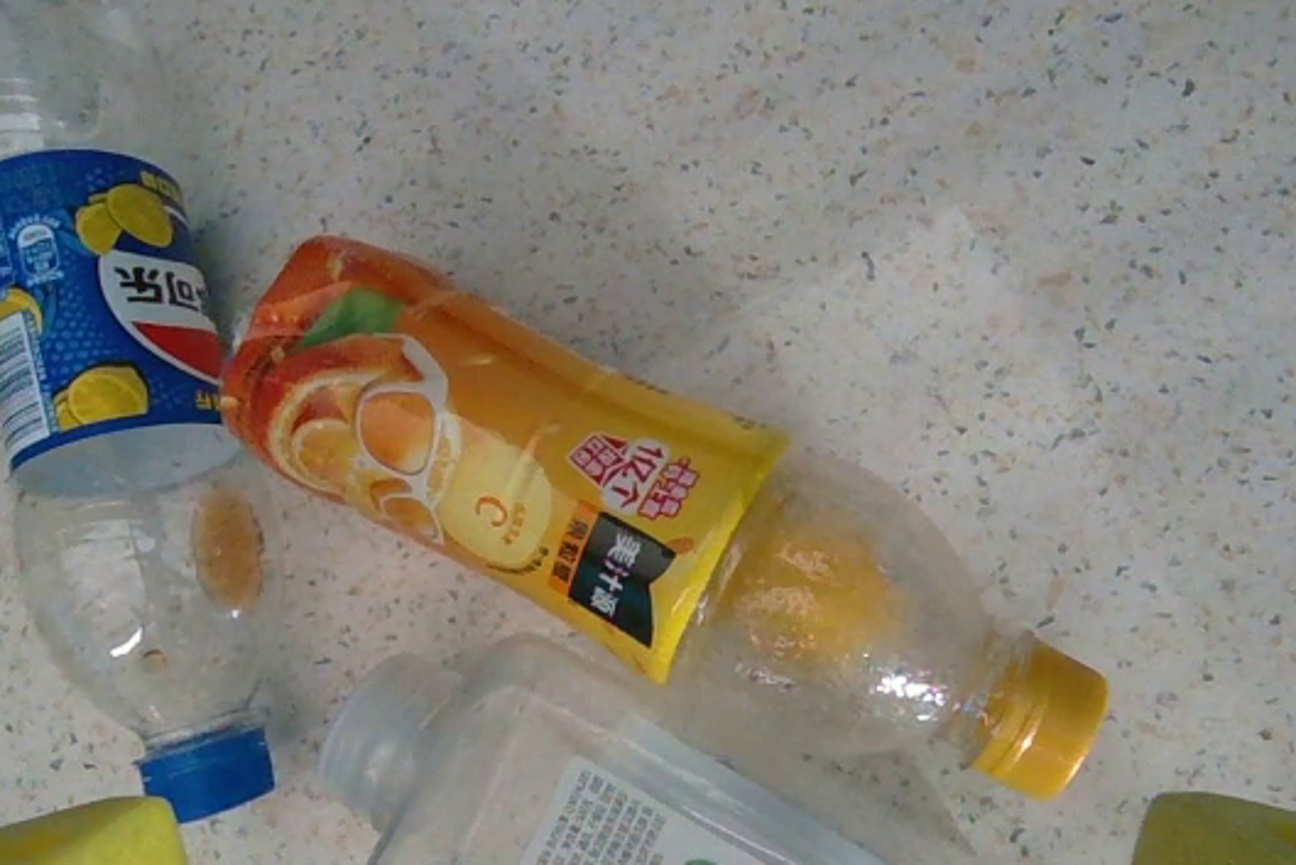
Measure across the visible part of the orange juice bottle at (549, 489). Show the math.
Physical span: about 19.9 cm
Opposite edges: (247, 338), (1082, 756)
Apparent span = sqrt((1082 - 247)^2 + (756 - 338)^2) = 934 px
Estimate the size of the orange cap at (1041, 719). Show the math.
Physical span: about 2.8 cm
Opposite edges: (1009, 785), (1071, 660)
Apparent span = sqrt((1071 - 1009)^2 + (785 - 660)^2) = 140 px
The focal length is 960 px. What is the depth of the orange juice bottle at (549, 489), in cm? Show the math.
Depth = focal length * physical span / apparent span = 960 * 19.9 / 934 = 20.5 cm
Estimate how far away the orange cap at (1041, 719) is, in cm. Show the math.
Depth = focal length * physical span / apparent span = 960 * 2.8 / 140 = 19.2 cm
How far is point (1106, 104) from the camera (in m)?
0.24
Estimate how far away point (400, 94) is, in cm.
28.2
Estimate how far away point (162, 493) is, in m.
0.25
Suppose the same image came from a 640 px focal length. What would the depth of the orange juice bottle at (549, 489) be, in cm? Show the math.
Depth = focal length * physical span / apparent span = 640 * 19.9 / 934 = 13.6 cm
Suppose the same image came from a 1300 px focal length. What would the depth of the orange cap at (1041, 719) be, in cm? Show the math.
Depth = focal length * physical span / apparent span = 1300 * 2.8 / 140 = 26.0 cm
